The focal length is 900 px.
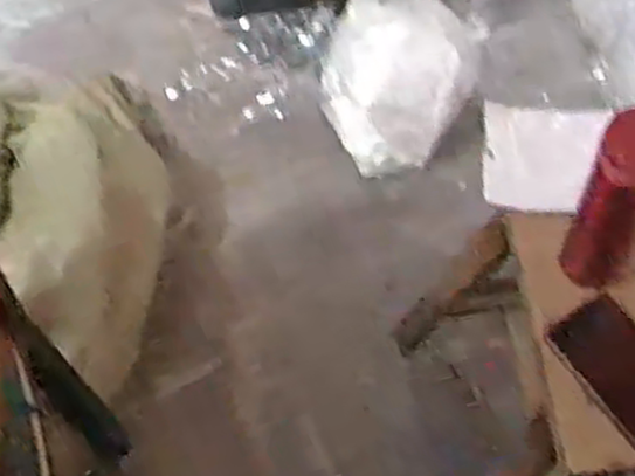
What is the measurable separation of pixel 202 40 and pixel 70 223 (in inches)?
19.17

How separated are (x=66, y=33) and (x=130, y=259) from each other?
53.5 cm

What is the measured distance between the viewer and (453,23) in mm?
1426

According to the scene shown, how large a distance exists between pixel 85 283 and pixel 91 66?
21.23 inches

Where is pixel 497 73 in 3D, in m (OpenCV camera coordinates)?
(0.280, -0.256, 1.394)

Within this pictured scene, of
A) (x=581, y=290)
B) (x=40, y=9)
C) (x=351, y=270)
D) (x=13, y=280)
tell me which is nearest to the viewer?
(x=581, y=290)

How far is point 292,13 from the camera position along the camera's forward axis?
1456 mm

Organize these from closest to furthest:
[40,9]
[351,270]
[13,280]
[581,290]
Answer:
[581,290], [13,280], [351,270], [40,9]

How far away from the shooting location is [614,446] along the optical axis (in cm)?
73.4

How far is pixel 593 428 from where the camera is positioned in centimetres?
74.3

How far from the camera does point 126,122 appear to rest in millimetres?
1344

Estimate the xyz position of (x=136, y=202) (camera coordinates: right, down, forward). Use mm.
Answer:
(-239, -46, 1201)

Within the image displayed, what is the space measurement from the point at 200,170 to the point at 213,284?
0.19 metres

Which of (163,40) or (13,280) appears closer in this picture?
(13,280)

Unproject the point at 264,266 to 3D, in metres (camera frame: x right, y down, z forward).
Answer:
(-0.077, 0.041, 1.327)

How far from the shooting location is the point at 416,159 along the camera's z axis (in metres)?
1.36

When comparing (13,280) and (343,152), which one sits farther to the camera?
(343,152)

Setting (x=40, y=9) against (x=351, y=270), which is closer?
(x=351, y=270)

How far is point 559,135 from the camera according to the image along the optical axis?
883 mm

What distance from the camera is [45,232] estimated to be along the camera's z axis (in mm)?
1149

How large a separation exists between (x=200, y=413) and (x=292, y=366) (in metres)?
0.16

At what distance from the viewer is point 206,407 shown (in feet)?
3.92

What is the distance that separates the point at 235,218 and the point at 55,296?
12.61 inches
